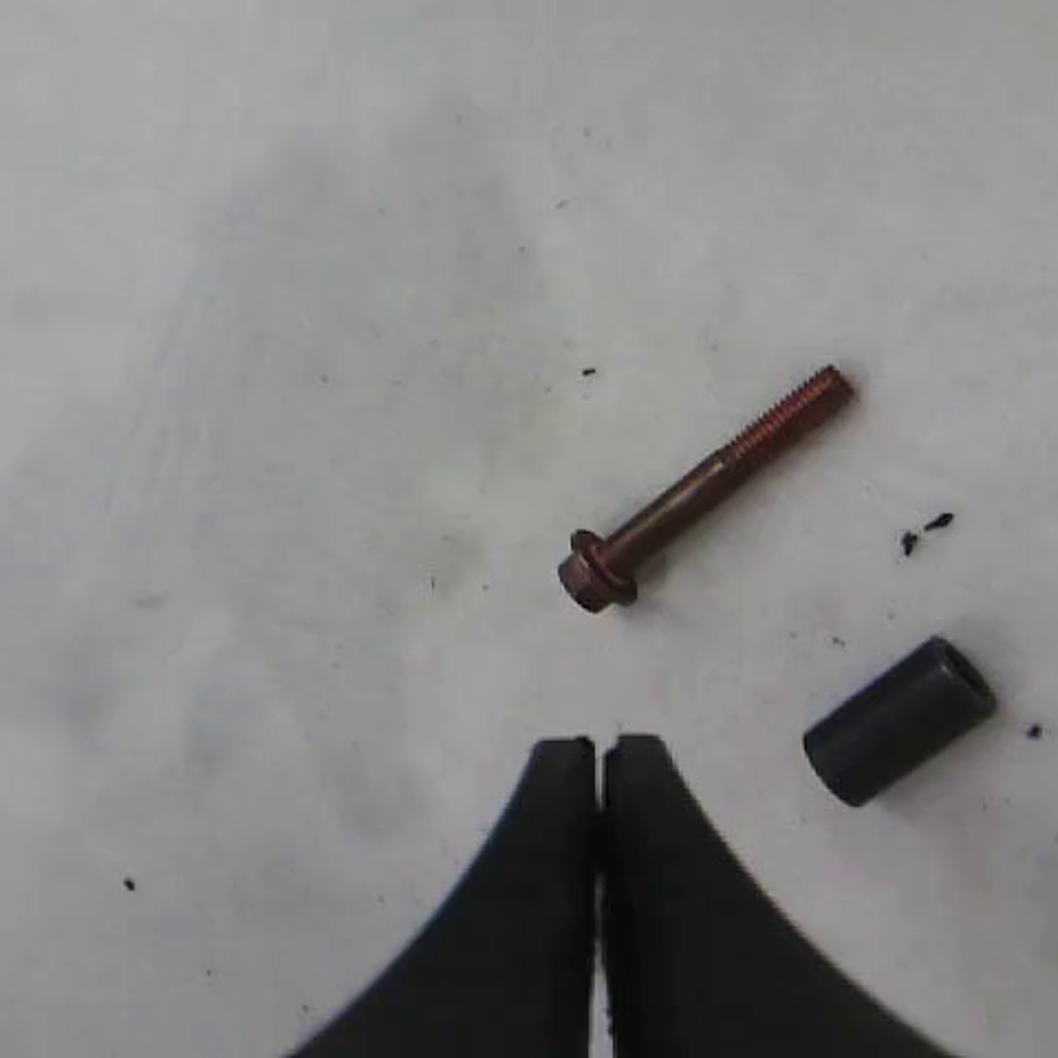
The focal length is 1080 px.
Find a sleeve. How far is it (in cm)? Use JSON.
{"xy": [902, 721], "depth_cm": 19.7}
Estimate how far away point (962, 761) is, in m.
0.208
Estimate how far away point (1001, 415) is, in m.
0.200
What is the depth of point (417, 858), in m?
0.268
